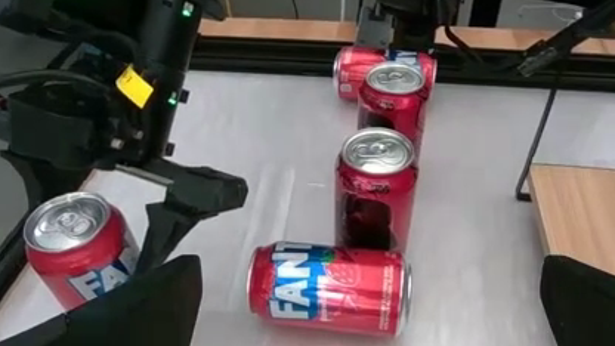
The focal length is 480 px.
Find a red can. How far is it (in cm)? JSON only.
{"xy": [321, 287], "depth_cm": 35.1}
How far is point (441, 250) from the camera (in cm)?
44.9
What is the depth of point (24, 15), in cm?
22.1
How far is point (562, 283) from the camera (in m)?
0.098
